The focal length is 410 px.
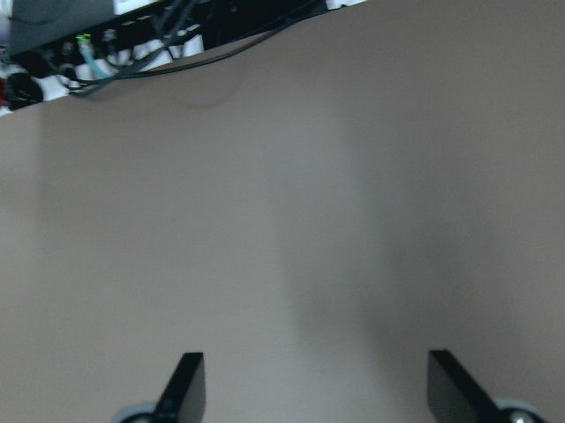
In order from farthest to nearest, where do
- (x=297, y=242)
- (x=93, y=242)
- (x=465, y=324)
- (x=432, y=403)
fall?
(x=93, y=242) > (x=297, y=242) > (x=465, y=324) > (x=432, y=403)

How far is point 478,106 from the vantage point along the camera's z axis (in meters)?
0.393

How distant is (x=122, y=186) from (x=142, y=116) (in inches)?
3.30

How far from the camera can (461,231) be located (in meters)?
0.369

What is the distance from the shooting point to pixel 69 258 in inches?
17.38

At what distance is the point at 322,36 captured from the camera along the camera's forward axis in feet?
1.472

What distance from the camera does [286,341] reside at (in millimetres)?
374

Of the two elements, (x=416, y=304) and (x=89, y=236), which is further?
(x=89, y=236)

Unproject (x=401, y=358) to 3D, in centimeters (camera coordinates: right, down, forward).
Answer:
(10.1, 12.4, 35.1)

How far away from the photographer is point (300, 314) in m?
0.378

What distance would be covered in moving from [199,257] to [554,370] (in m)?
0.323

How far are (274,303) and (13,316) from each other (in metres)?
0.285

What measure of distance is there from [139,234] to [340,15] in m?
0.323

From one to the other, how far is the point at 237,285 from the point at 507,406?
1.015 feet

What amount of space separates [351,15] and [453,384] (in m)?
0.424

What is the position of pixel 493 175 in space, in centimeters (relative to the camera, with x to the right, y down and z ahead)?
(19.2, -3.5, 37.5)

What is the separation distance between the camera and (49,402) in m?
0.403

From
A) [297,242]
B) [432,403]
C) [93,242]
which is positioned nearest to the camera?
[432,403]

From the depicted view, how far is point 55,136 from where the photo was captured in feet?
1.597

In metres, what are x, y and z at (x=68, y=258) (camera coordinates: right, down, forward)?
(-0.231, 0.048, 0.442)

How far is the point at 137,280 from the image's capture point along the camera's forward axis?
1.375ft

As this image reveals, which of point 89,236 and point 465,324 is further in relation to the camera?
point 89,236

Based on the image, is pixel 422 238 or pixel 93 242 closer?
pixel 422 238
